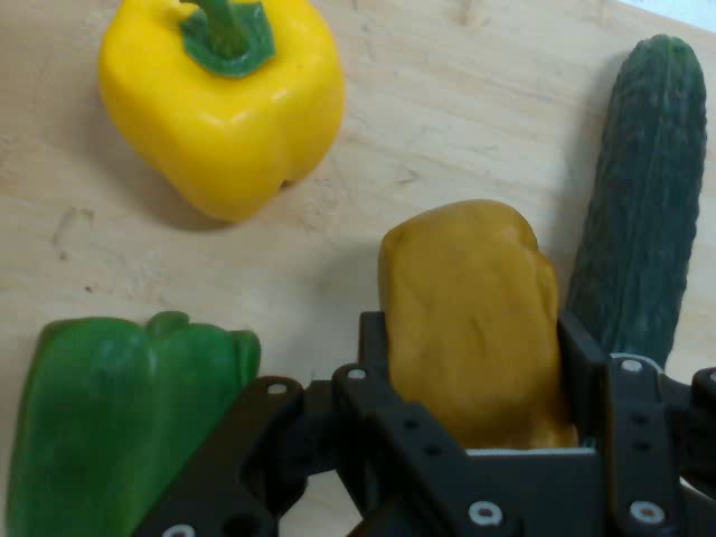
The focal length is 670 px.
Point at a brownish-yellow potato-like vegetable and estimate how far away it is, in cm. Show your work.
Position in the image: (468, 284)
Opposite edges: (389, 339), (556, 319)
Span in pixels = √((556 - 389)² + (339 - 319)²) = 168 px
Actual span ≈ 4.3 cm
Distance from the camera = focal length · actual span / span in pixels = 670 · 4.3 / 168 = 17.1 cm
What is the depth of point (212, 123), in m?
0.200
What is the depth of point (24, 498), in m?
0.167
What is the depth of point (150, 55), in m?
0.203
